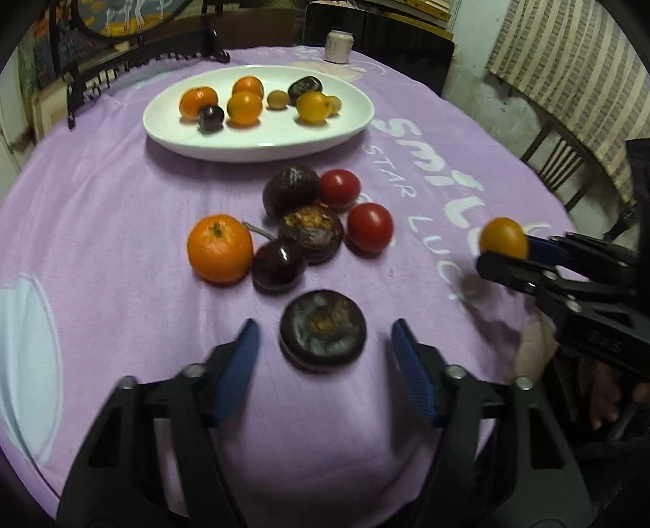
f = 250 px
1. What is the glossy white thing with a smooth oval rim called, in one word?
Plate
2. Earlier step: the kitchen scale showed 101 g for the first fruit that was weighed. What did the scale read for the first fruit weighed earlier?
The scale read 101 g for the first fruit.
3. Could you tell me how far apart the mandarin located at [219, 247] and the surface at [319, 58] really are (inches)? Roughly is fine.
25 in
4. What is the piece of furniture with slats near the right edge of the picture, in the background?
A dark wooden chair
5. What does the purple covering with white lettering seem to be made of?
It seems to be made of soft fabric.
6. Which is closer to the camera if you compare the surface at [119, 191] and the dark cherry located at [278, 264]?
the dark cherry located at [278, 264]
